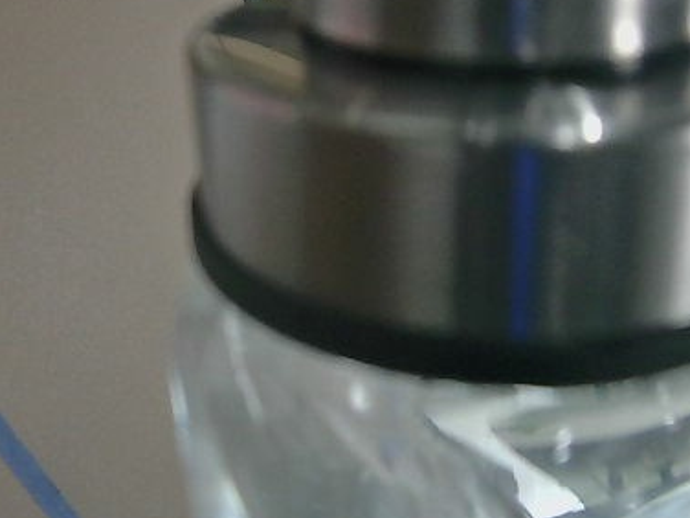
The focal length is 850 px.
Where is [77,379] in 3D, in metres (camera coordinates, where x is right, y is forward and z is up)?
(-0.098, 0.323, -0.044)

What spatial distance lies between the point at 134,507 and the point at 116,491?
0.44 inches

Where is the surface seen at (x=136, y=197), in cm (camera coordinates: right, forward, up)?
(-9.6, 39.6, 2.9)

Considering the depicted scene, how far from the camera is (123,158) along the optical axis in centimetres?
39.5

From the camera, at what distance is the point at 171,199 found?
42.5 cm

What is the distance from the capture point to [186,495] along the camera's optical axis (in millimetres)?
366

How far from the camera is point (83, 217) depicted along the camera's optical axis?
0.354m

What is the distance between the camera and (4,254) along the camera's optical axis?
30.6 centimetres

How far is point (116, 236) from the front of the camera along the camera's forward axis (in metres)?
0.373

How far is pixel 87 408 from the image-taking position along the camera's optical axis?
32.4 cm

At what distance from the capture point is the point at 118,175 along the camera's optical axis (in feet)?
1.266

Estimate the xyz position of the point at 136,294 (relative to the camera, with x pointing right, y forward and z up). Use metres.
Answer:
(-0.090, 0.374, -0.015)

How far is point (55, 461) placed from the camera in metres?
0.301
